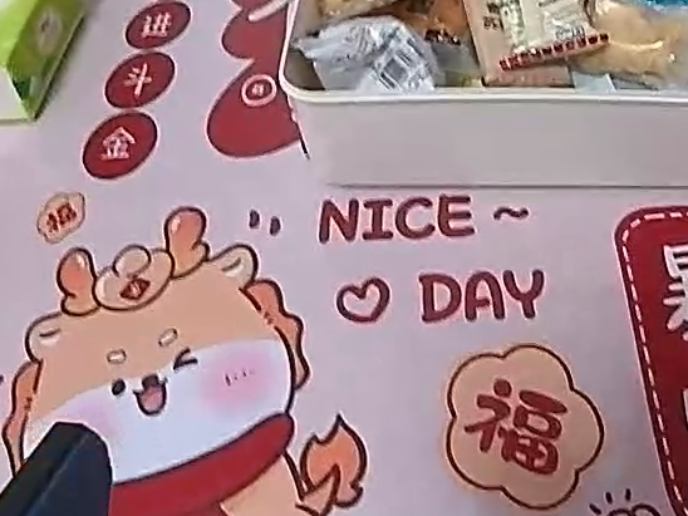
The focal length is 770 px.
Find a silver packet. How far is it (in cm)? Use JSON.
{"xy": [368, 55], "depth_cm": 45.7}
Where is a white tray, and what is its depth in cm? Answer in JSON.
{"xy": [550, 133], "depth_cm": 42.8}
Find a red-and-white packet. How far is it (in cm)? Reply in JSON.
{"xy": [530, 13], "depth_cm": 48.6}
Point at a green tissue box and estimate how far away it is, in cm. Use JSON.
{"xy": [3, 43], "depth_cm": 50.4}
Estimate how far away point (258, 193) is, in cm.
48.4
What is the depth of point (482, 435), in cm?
38.0
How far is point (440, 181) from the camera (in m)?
0.472
